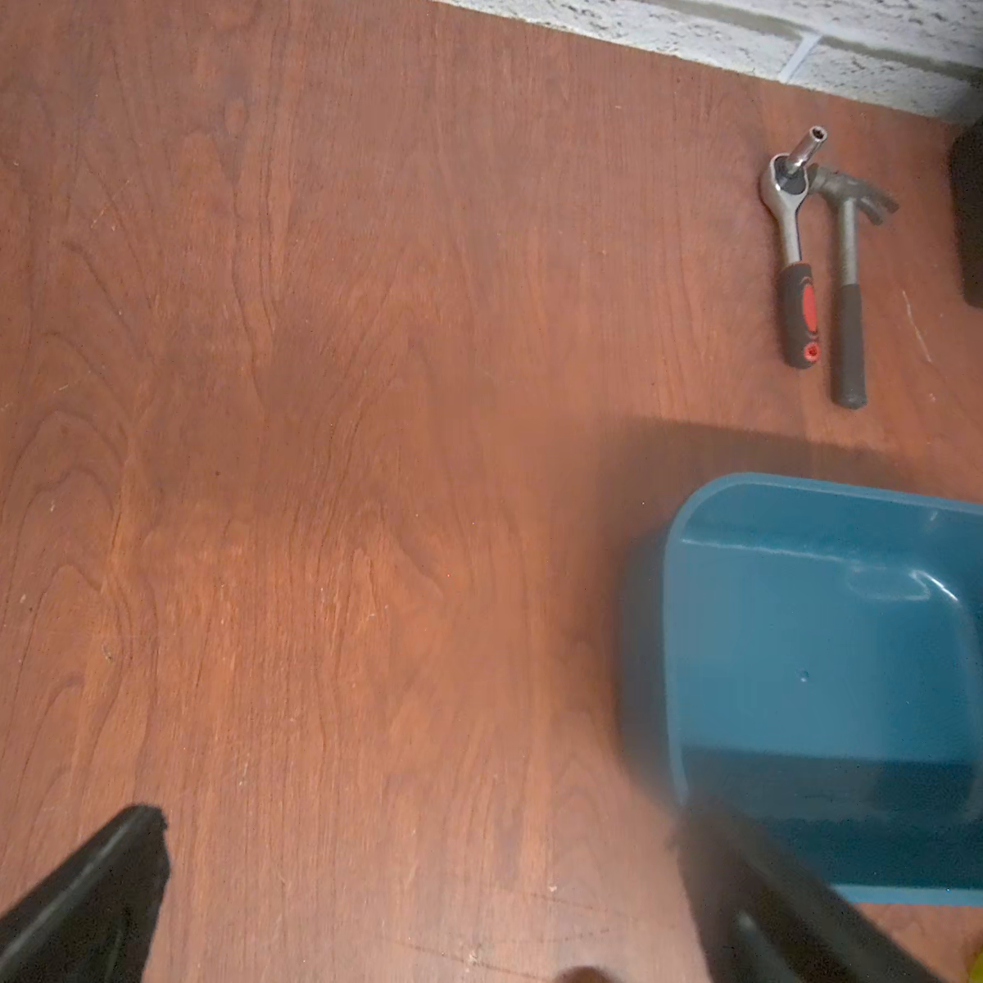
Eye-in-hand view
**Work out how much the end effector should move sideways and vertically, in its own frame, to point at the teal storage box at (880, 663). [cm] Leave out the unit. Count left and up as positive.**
(-25.8, -13.2)

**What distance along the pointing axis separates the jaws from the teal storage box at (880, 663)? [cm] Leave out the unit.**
18.0

